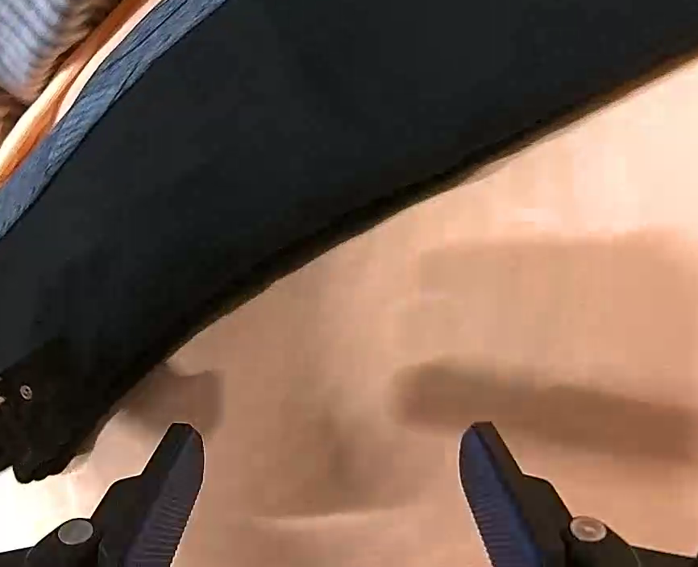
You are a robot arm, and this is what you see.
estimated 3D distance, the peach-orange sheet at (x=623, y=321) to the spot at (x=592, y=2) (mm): 111
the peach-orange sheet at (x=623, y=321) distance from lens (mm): 133
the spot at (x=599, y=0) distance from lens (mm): 138
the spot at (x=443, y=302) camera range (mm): 159
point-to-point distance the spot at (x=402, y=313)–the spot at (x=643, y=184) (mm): 90
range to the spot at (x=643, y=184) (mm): 132
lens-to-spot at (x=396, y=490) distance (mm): 162
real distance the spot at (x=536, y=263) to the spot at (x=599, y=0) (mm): 100
